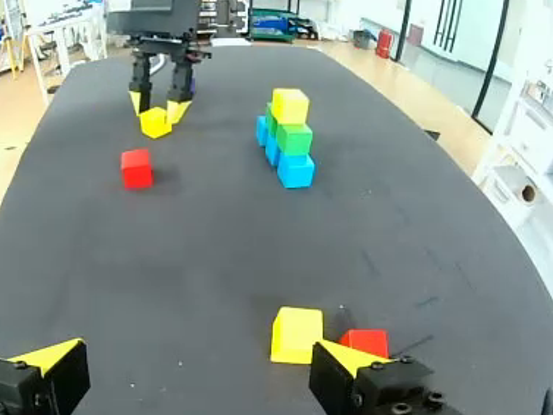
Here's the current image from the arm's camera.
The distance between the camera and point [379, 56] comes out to four thousand one hundred thirty-one millimetres.
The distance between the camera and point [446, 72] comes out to three thousand five hundred eighty-three millimetres.
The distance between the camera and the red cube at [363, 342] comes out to one hundred ninety-two millimetres.
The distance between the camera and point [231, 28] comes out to two thousand four hundred ten millimetres.
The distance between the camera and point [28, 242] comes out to two hundred thirty-three millimetres.
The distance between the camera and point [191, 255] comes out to two hundred fifty-eight millimetres.
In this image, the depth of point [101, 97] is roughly four hundred seventy-two millimetres.
